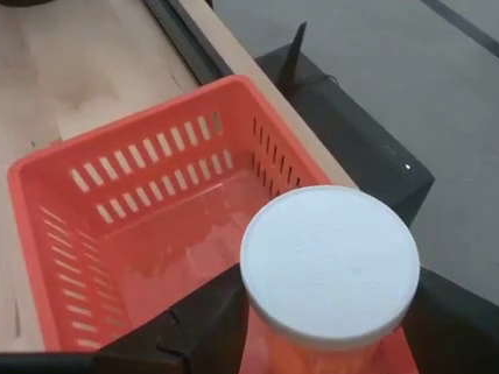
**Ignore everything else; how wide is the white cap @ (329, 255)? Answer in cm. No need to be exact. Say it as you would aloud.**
Four centimetres.

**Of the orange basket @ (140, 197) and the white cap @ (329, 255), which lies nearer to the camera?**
The white cap.

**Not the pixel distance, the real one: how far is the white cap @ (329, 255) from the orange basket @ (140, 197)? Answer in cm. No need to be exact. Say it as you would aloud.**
Fourteen centimetres.

